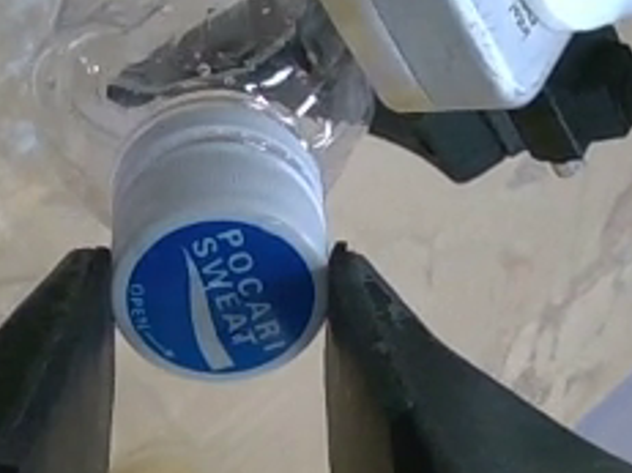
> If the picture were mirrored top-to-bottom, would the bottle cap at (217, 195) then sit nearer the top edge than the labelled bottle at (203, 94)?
Yes
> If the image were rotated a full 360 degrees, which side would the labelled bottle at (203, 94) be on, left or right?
Left
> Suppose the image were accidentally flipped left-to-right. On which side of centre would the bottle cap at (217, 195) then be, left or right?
Right
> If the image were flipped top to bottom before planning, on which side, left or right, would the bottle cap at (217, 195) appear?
Left
